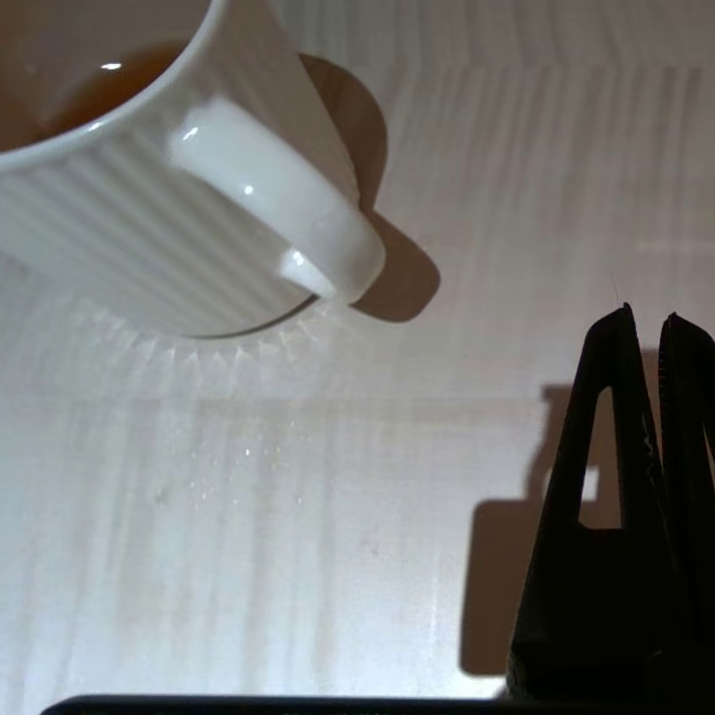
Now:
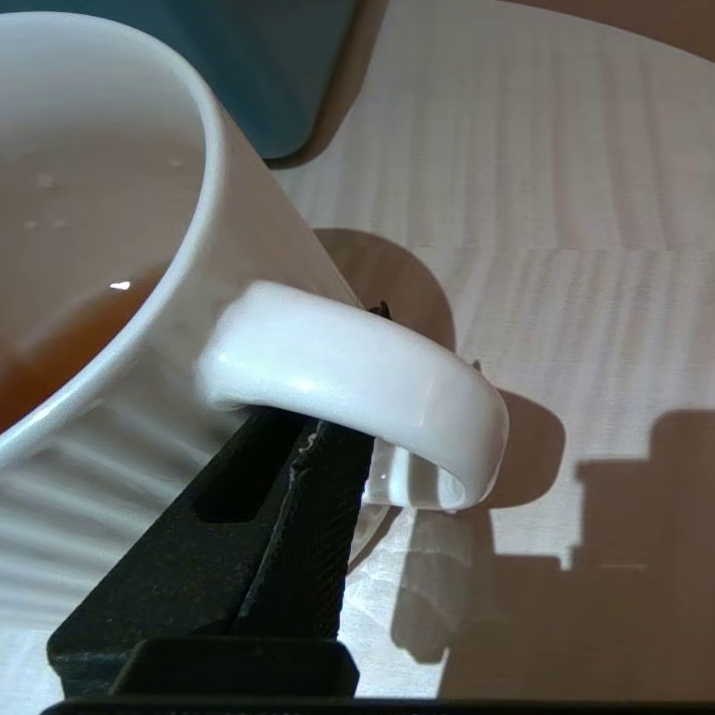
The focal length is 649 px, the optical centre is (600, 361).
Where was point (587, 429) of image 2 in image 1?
[497, 200]
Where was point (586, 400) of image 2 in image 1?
[493, 189]
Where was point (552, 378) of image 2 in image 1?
[469, 164]
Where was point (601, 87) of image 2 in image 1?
out of view
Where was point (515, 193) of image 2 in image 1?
[434, 22]
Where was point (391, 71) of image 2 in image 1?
out of view
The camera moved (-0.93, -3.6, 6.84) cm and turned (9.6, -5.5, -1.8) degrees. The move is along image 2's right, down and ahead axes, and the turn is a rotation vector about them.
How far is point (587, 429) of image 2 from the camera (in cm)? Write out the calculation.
In image 1: (497, 200)
Lens distortion: small
Without the rotation = (497, 200) rotated by (-9.6, 5.5, 1.8) degrees = (565, 311)
Shift in y = 311 − 429 = -118 px
Pixels from centre = 311 − 361 = -50 px
Depth = (focal length × move down − pixels from centre × move ahead) / shift = (649 × (-3.6) − (-50) × 6.84) / (-118) = (-2336.4 − (-342)) / (-118) = -1994.4 / (-118) = 16.9 cm
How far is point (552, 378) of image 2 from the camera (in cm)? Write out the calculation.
In image 1: (469, 164)
Lens distortion: small
Without the rotation = (469, 164) rotated by (-9.6, 5.5, 1.8) degrees = (541, 277)
Shift in y = 277 − 378 = -101 px
Pixels from centre = 277 − 361 = -84 px
Depth = (focal length × move down − pixels from centre × move ahead) / shift = (649 × (-3.6) − (-84) × 6.84) / (-101) = (-2336.4 − (-574.56)) / (-101) = -1761.84 / (-101) = 17.4 cm
